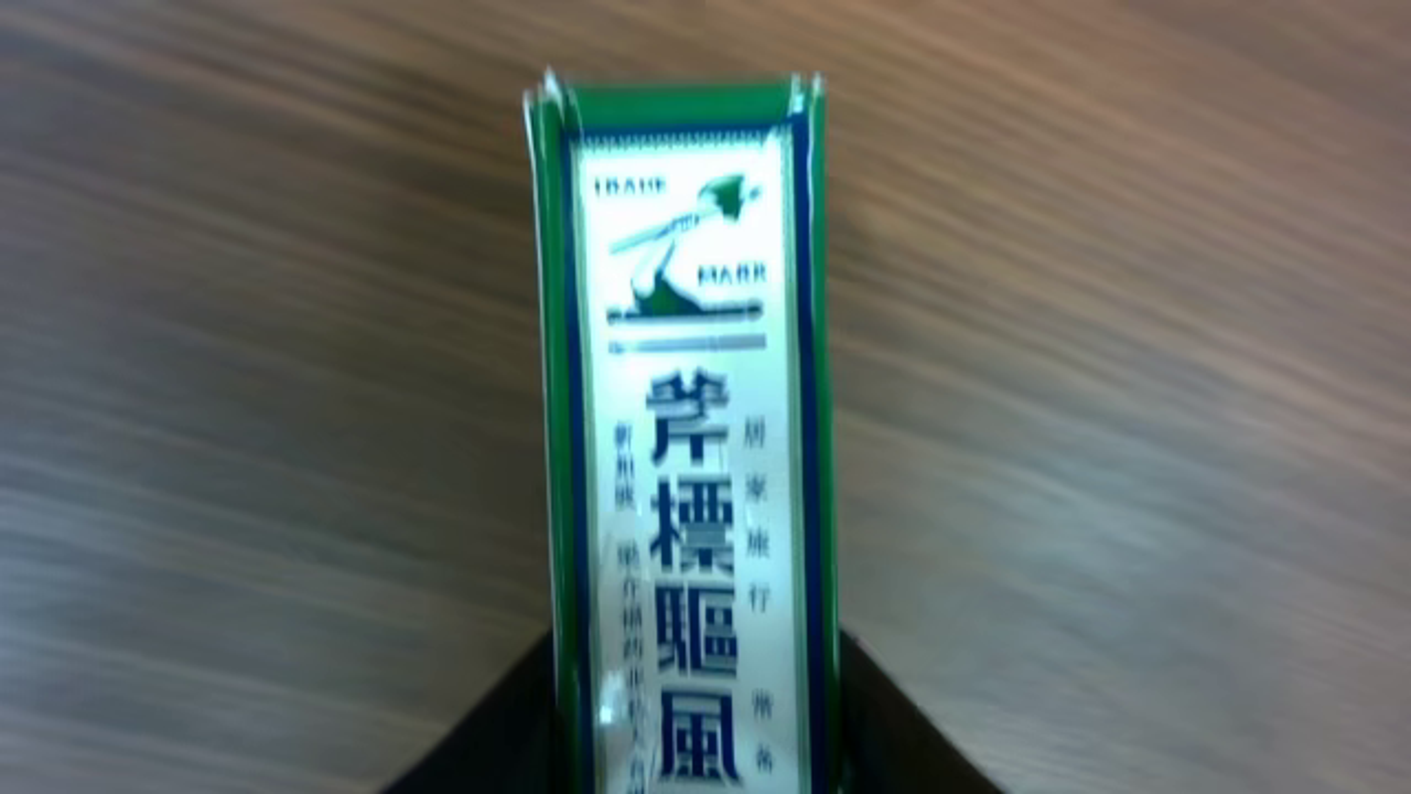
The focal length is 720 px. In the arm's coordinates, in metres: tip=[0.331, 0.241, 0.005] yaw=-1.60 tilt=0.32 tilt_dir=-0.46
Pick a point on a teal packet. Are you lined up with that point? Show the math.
Teal packet: pixel (677, 166)
Going straight down, the gripper lands at: (697, 657)
Offset right in the picture ≈ -0.005 m
Offset up in the picture ≈ 0.060 m
Picture right, in the arm's axes = (cos(yaw), sin(yaw)) = (cos(-1.60), sin(-1.60)) = (-0.029, -1.000)
Picture up, in the arm's axes = (-sin(yaw), cos(yaw)) = (1.000, -0.029)
Move = offset right · picture right + offset up · picture up = -0.005 · (-0.029, -1.000) + 0.060 · (1.000, -0.029) = (0.060, 0.003) m
Goal = tip + move = (0.331, 0.241) + (0.060, 0.003) = (0.391, 0.244) m
Distance to move = √(0.060² + 0.003²) = 0.060 m
Lined up (within 0.02 m)? 0.060 ≥ 0.02, so no
